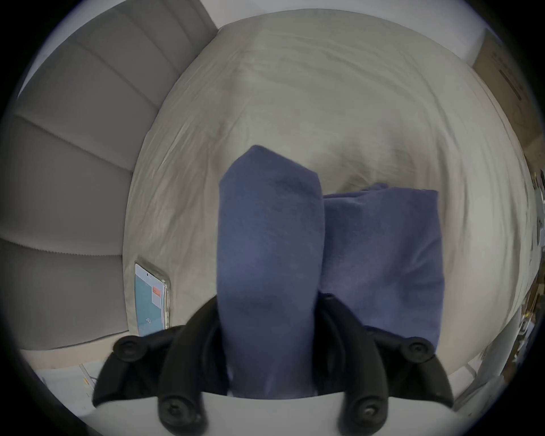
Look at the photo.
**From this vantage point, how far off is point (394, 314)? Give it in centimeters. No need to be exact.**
12 cm

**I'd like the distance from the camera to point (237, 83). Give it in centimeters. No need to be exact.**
21 cm

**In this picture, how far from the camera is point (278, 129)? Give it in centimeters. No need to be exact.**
18 cm

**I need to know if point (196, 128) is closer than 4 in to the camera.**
no

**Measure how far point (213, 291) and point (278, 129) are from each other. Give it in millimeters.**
206 mm

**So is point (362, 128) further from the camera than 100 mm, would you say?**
yes

